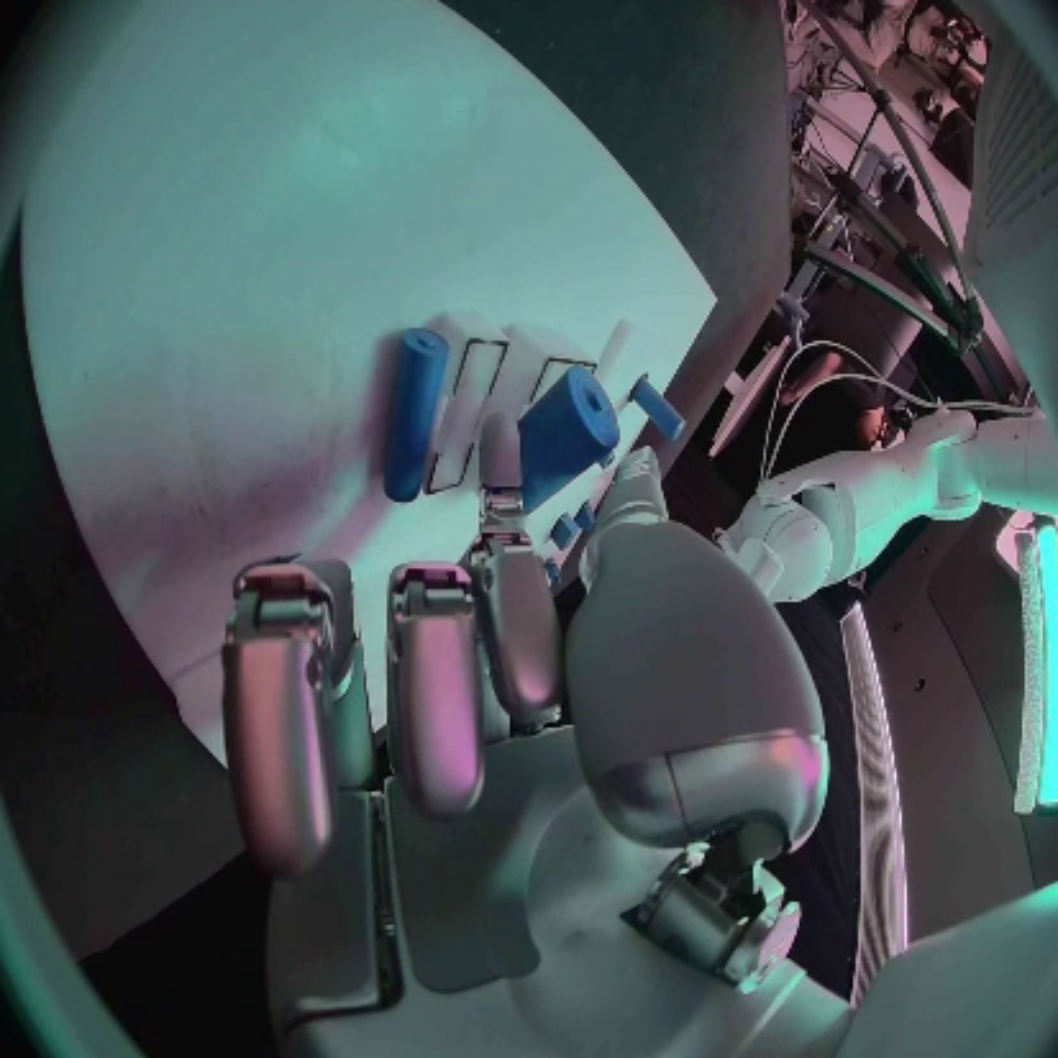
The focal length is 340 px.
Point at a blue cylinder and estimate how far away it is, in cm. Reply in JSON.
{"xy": [411, 408], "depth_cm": 10.1}
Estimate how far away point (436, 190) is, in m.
0.072
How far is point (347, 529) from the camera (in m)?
0.123
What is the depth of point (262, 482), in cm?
8.1
